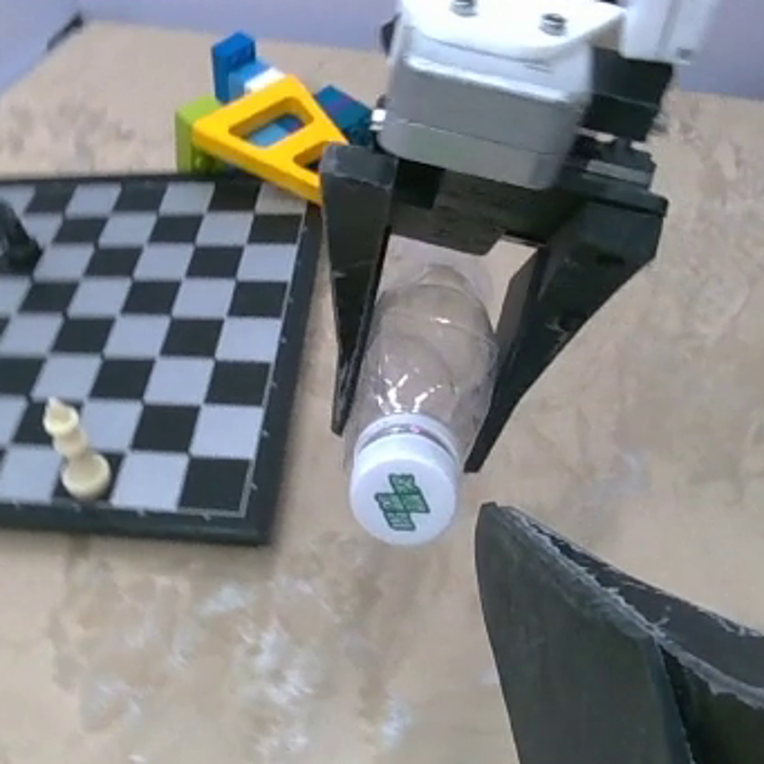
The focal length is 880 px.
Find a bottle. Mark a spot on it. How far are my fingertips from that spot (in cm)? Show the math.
Where the fingertips would meet: pixel (216, 530), depth ≈ 14.8 cm
Bottle: pixel (433, 355), depth ≈ 27.3 cm
Forward = object depth − fingertip depth = 27.3 − 14.8 = 12.5 cm
Right of the fingertips ≈ 6.1 cm
Down from the fingertips ≈ -3.4 cm
Total distance = √(forward² + right² + down²) = √(12.5² + 6.1² + (-3.4)²) = 14.3 cm
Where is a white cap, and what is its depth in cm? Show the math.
Pixel: (402, 469)
Opposite edges: (401, 545), (407, 429)
Span in the image = √((407 − 401)² + (545 − 429)²) = 116 px
Real span ≈ 3.2 cm
Depth = focal length × real span ÷ span in the image = 880 × 3.2 ÷ 116 = 24.3 cm
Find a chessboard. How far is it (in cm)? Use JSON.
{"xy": [157, 312], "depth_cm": 55.5}
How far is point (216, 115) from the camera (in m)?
0.630
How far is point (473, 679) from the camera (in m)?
0.393
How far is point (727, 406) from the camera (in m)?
0.476
